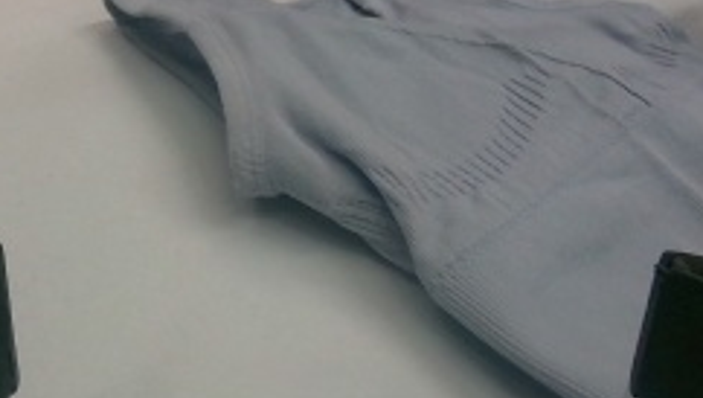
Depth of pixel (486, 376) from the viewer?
19.0 centimeters, roughly.
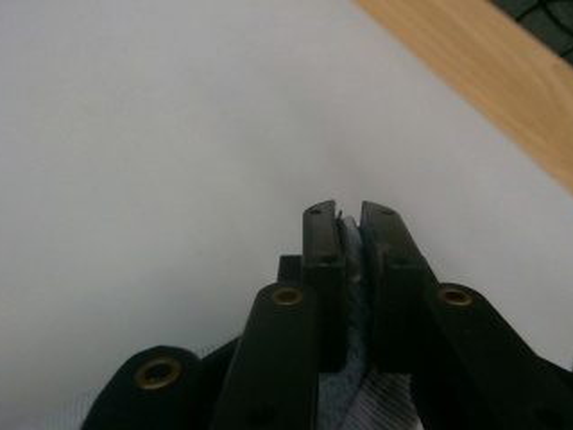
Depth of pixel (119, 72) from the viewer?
19.1 centimeters, roughly.
